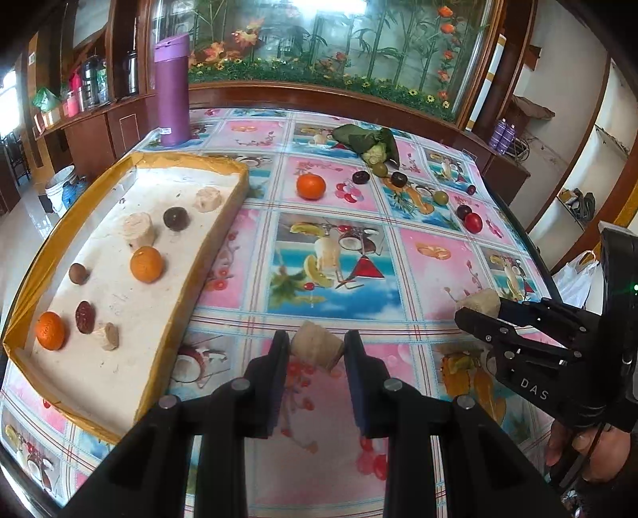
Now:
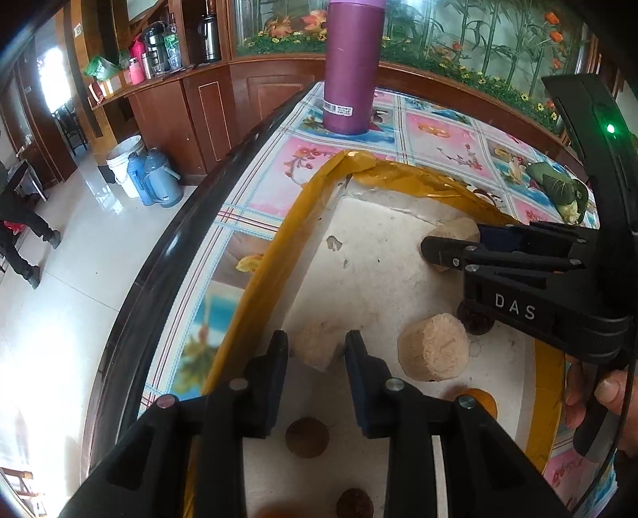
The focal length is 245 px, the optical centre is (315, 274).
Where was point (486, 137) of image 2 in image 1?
[296, 122]
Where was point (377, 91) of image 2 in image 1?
[216, 109]
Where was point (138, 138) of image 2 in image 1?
[72, 167]
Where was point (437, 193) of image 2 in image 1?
[175, 162]
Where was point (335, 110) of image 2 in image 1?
[162, 132]
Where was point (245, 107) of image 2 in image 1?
hidden
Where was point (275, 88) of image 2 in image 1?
hidden
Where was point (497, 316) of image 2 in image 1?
on the gripper
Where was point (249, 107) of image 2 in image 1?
hidden
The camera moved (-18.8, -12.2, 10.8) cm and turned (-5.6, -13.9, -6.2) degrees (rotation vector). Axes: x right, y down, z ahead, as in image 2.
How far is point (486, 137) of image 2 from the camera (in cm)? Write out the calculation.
Match in image 1: (296, 122)
Lens distortion: too large to triangulate
Estimated depth ≈ 28.8 cm
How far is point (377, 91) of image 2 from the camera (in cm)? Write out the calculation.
Match in image 1: (216, 109)
Lens distortion: too large to triangulate
Estimated depth ≈ 33.5 cm
